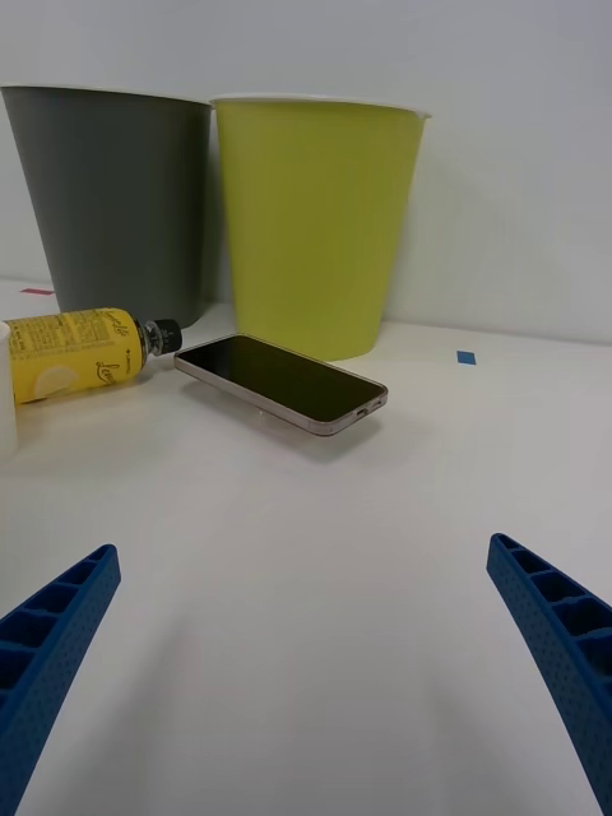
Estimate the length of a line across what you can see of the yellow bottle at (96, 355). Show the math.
Actual size ≈ 6.2 cm
Edge pixels: (90, 310), (100, 385)
Apparent size = √((100 - 90)² + (385 - 310)²) = 76 px
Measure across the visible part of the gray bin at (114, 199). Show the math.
Actual size ≈ 16.7 cm
Edge pixels: (33, 202), (203, 210)
Apparent size = √((203 - 33)² + (210 - 202)²) = 170 px
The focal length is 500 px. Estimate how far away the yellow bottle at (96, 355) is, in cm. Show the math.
Depth = focal length · actual size / apparent size = 500 · 6.2 / 76 = 40.8 cm
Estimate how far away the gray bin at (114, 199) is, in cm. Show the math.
Depth = focal length · actual size / apparent size = 500 · 16.7 / 170 = 49.1 cm
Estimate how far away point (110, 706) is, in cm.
18.8
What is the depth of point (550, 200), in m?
0.56
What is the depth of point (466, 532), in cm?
29.1
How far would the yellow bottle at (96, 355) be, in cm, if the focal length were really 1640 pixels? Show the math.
Depth = focal length · actual size / apparent size = 1640 · 6.2 / 76 = 133.8 cm
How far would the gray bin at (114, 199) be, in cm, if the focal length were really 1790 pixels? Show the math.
Depth = focal length · actual size / apparent size = 1790 · 16.7 / 170 = 175.8 cm
